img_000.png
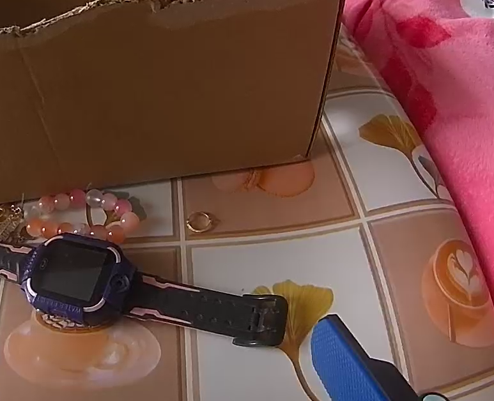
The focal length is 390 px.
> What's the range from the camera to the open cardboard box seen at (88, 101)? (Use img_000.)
about 16.2 cm
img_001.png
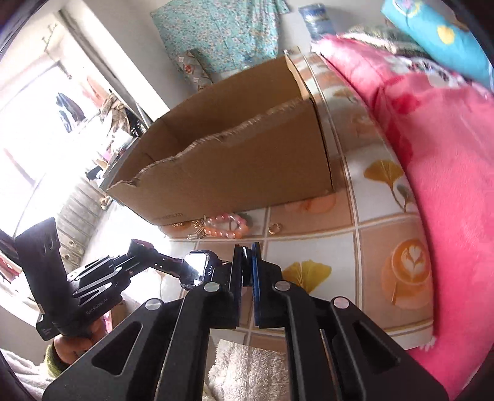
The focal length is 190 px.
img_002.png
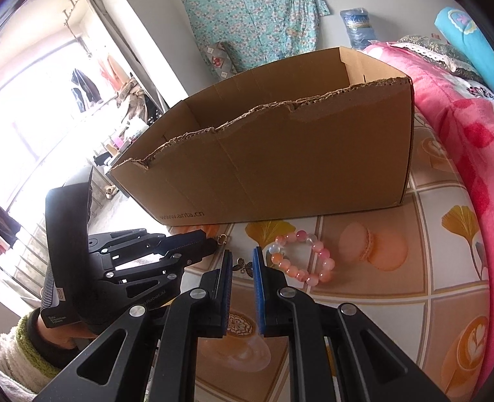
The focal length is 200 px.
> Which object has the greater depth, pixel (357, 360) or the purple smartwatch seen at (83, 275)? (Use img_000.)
the purple smartwatch seen at (83, 275)
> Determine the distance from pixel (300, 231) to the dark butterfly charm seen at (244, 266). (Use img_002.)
about 5.9 cm
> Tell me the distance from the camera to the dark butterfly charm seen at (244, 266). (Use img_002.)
about 17.5 cm
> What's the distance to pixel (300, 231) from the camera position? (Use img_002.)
about 16.7 cm
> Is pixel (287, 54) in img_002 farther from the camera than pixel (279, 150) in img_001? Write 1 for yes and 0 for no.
1
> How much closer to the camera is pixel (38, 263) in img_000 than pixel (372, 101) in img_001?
6.0 cm
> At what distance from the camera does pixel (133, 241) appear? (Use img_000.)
about 19.5 cm
